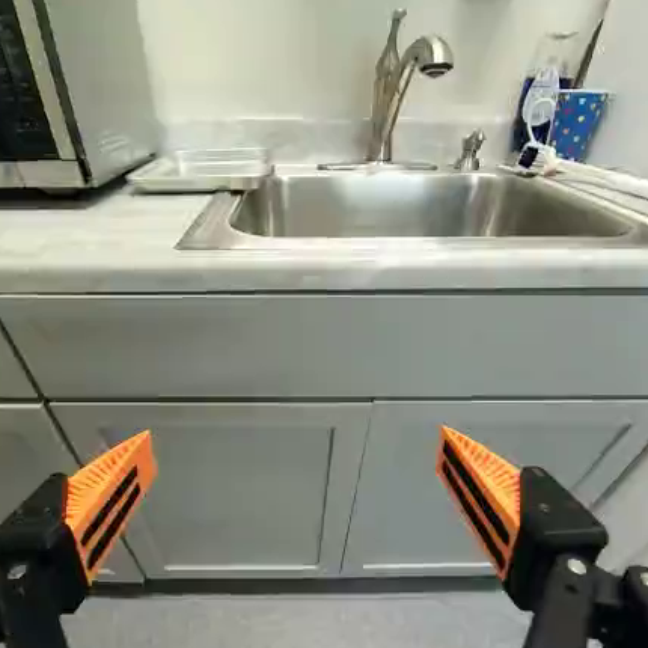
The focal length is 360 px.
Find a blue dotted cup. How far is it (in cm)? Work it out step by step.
Location: (577, 118)
Edge pixels: (555, 119), (597, 127)
Size in the image = √((597 - 555)² + (127 - 119)²) = 43 px
True size ≈ 7.9 cm
Depth = focal length · true size / size in the image = 360 · 7.9 / 43 = 66.1 cm
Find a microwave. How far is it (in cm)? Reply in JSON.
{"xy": [35, 71], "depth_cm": 42.9}
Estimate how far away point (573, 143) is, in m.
0.686
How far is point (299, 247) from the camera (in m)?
0.400
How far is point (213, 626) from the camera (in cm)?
76.1
